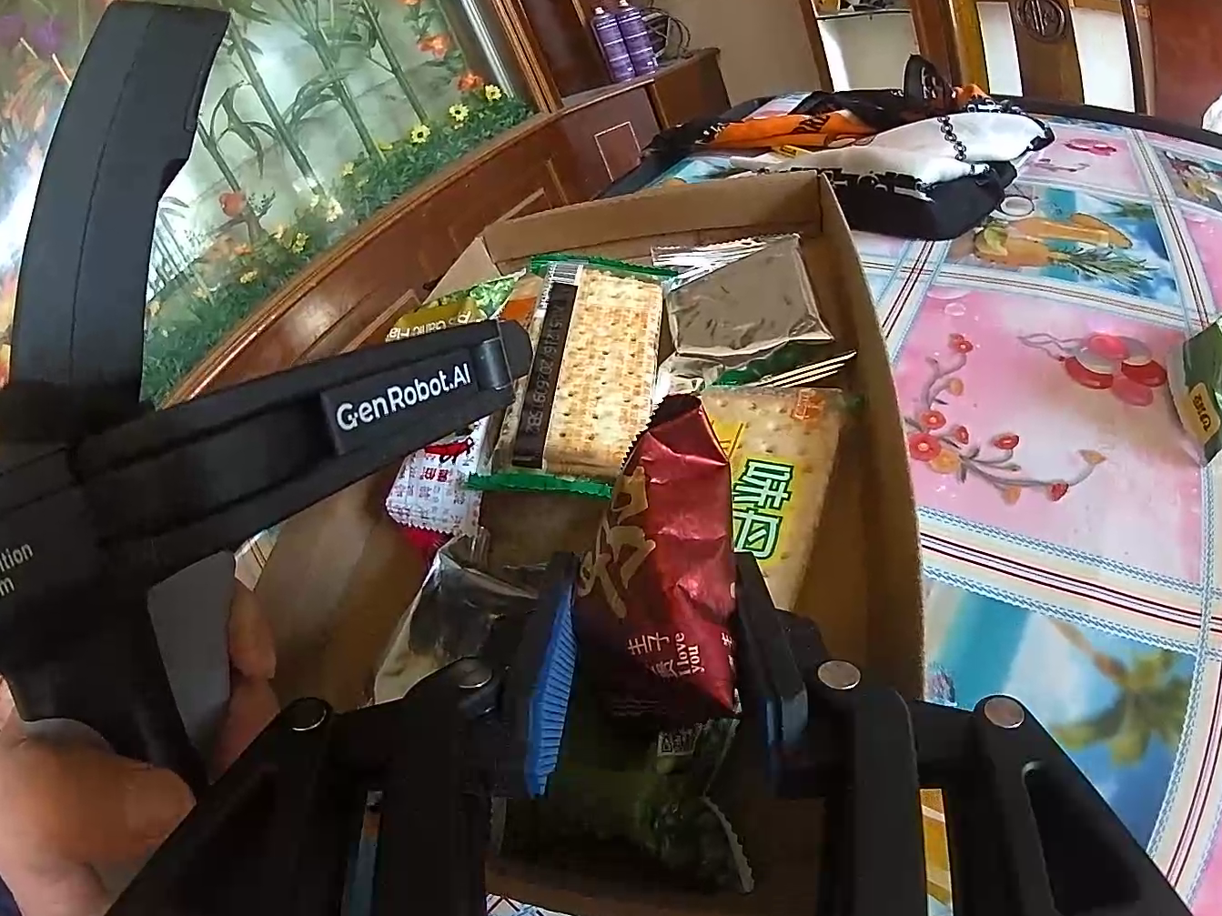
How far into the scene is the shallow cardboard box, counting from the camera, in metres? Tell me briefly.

Around 0.129 metres.

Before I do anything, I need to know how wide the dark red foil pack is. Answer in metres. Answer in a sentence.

I'd say 0.029 metres.

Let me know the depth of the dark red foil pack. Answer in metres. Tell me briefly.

Somewhere near 0.094 metres.

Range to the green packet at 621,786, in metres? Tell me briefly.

0.099 metres from the camera.

